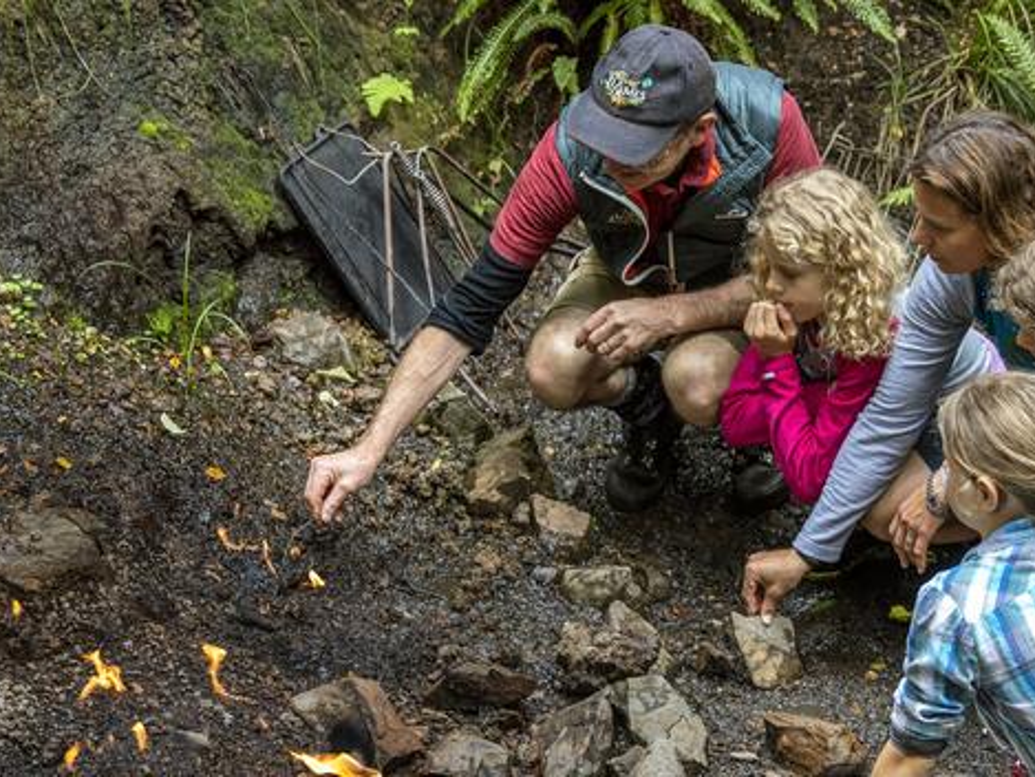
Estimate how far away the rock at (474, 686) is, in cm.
438.7
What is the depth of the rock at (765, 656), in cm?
482.4
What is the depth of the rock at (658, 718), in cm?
437.5
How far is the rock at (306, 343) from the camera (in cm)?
586.3
